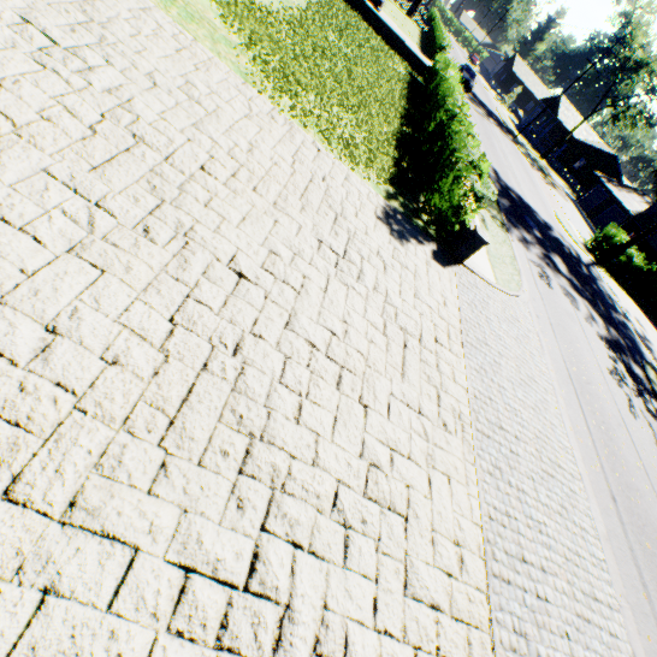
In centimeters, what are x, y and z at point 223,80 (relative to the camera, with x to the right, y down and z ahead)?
(-214, -510, 769)

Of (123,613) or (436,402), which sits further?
(436,402)

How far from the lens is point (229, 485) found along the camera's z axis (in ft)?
12.0

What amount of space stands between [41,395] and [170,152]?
3919mm

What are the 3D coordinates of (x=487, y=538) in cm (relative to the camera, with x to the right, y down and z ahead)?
(218, 284, 532)

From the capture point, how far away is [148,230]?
4.61 meters

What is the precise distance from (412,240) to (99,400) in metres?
7.53

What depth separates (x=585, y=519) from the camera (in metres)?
7.03

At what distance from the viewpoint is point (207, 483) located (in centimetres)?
356

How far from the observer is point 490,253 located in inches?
478

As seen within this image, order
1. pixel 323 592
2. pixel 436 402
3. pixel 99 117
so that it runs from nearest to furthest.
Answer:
pixel 323 592
pixel 99 117
pixel 436 402

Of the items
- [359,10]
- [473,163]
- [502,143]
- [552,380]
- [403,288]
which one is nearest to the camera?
[403,288]

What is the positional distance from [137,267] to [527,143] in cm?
6006

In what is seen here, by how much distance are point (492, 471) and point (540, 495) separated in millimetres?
1186

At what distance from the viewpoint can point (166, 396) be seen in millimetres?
3736

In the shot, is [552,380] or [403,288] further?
[552,380]

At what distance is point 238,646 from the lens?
3095 mm

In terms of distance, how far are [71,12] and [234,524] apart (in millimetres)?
7712

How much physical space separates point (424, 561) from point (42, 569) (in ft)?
11.9

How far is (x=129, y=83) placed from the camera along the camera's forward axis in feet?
19.1

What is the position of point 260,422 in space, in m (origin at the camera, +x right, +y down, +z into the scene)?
(-0.71, 0.99, 4.18)

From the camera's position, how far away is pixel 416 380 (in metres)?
6.25

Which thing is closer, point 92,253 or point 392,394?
point 92,253
